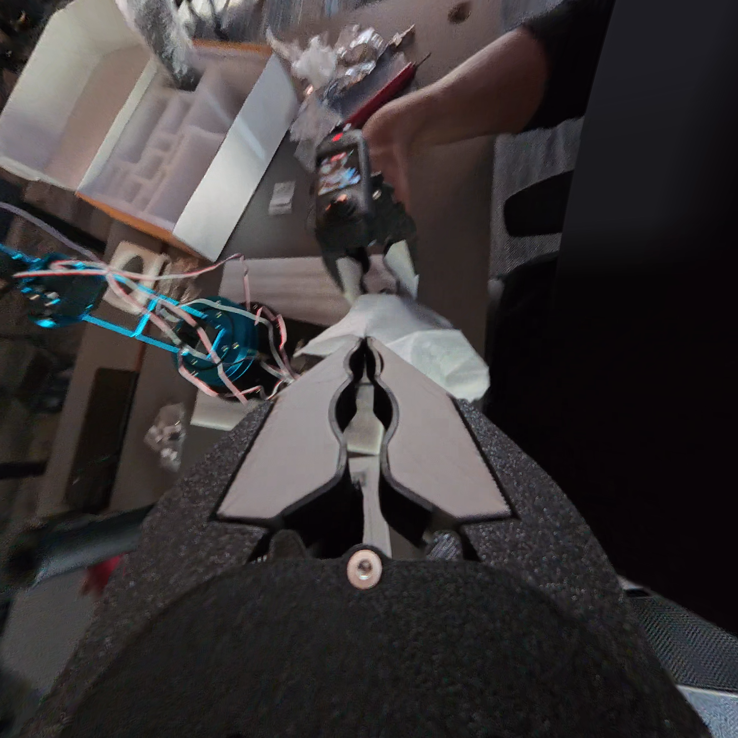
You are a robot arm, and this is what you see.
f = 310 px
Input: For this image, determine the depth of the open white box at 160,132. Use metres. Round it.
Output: 0.55 metres
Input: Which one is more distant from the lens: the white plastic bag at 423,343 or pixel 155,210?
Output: Pixel 155,210
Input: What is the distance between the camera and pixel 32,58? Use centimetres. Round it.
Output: 66 centimetres
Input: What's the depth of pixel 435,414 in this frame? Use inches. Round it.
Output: 4 inches
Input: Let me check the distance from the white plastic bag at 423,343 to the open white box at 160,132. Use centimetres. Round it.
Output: 66 centimetres
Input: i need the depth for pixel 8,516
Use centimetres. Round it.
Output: 162 centimetres
